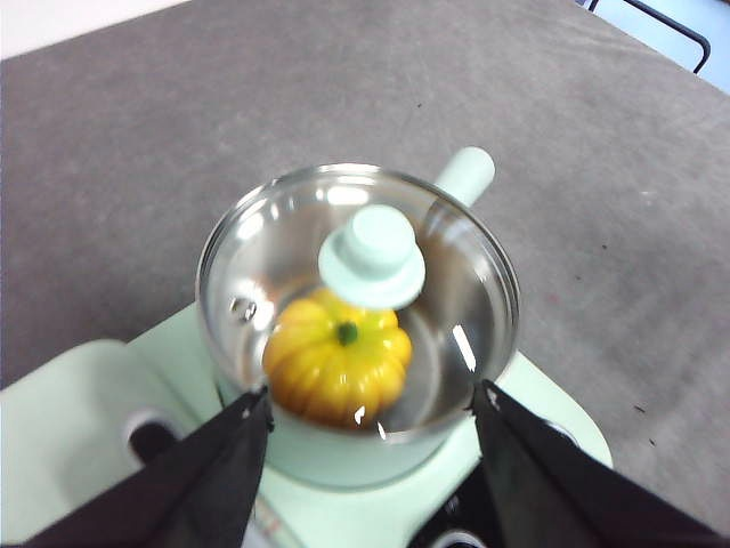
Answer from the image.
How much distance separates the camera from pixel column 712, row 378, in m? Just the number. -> 0.431
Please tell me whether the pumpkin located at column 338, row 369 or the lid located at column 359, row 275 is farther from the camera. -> pumpkin
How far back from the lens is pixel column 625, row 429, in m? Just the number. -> 0.393
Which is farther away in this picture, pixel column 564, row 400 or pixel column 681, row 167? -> pixel column 681, row 167
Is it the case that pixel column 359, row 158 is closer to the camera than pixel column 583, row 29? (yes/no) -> Yes
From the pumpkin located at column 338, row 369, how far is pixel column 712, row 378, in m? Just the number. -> 0.342
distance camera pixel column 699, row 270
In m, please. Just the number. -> 0.500
